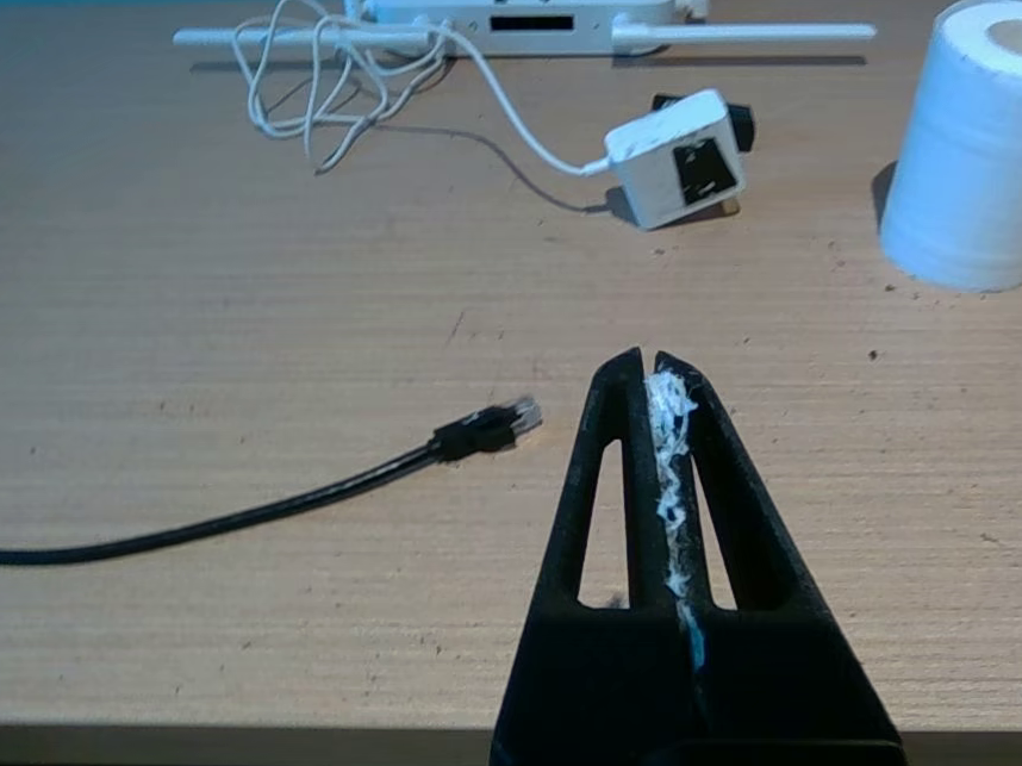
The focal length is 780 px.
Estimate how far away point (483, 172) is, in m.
0.449
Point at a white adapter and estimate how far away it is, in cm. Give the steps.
Position in the image: (672, 151)
Edges: (622, 184), (734, 136)
Apparent size = √((734 − 622)² + (184 − 136)²) = 122 px
True size ≈ 5.9 cm
Depth = focal length × true size / apparent size = 780 × 5.9 / 122 = 37.7 cm
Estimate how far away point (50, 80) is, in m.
0.540
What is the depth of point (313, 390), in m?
0.338
